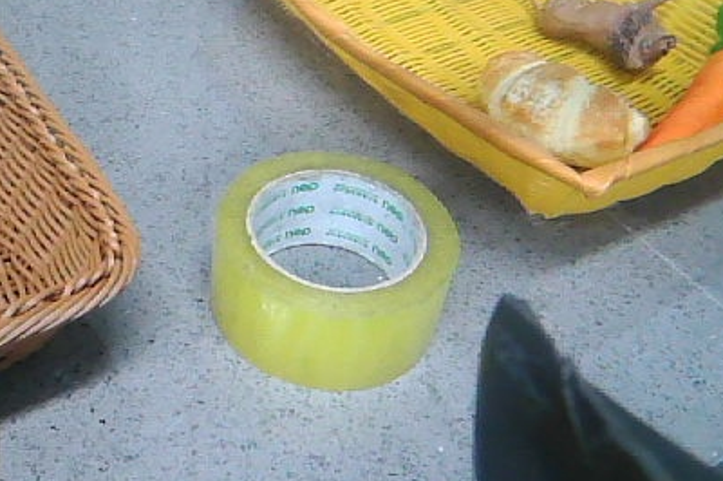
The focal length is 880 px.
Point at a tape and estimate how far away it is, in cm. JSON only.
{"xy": [322, 337], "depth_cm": 36.6}
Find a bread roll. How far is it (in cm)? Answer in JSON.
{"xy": [579, 120], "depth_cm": 47.2}
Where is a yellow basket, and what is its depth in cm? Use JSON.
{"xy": [420, 31], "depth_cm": 62.1}
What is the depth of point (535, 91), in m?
0.477
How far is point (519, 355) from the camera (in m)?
0.103
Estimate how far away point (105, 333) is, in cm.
40.4
